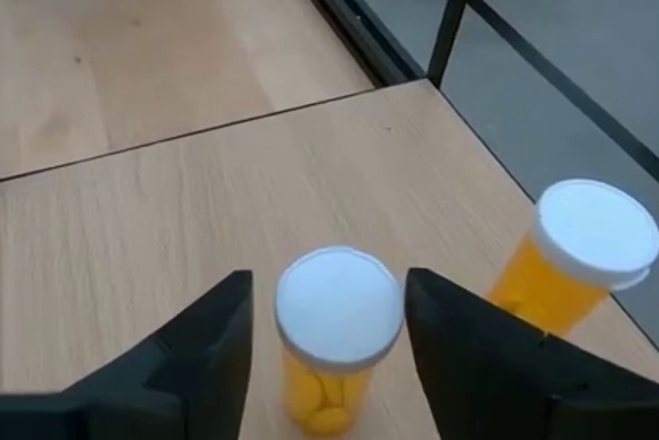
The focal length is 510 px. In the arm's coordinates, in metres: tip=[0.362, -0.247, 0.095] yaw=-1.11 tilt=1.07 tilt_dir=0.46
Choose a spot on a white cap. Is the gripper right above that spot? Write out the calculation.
White cap: pixel (338, 300)
Spot straight below the gripper: (329, 290)
Gap right in the image ≈ 0.001 m
Gap up in the image ≈ -0.007 m
Image right, in the arm's axes = (cos(yaw), sin(yaw)) = (cos(-1.11), sin(-1.11)) = (0.445, -0.896)
Image up, in the arm's axes = (-sin(yaw), cos(yaw)) = (0.896, 0.445)
Move = gap right × image right + gap up × image up = 0.001 × (0.445, -0.896) + (-0.007) × (0.896, 0.445) = (-0.006, -0.004) m
New position = tip + move = (0.362, -0.247) + (-0.006, -0.004) = (0.356, -0.251) m
Length of the move = √((-0.006)² + (-0.004)²) = 0.007 m
Lined up (within 0.02 m)? 0.007 < 0.02, so yes
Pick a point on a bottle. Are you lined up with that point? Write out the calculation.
Bottle: pixel (587, 251)
Spot straight below the gripper: (329, 290)
Gap right in the image ≈ 0.056 m
Gap up in the image ≈ 0.007 m
Image right, in the arm's axes = (cos(yaw), sin(yaw)) = (cos(-1.11), sin(-1.11)) = (0.445, -0.896)
Image up, in the arm's axes = (-sin(yaw), cos(yaw)) = (0.896, 0.445)
Move = gap right × image right + gap up × image up = 0.056 × (0.445, -0.896) + 0.007 × (0.896, 0.445) = (0.031, -0.047) m
New position = tip + move = (0.362, -0.247) + (0.031, -0.047) = (0.393, -0.294) m
Length of the move = √(0.031² + (-0.047)²) = 0.056 m
Lined up (within 0.02 m)? 0.056 ≥ 0.02, so no
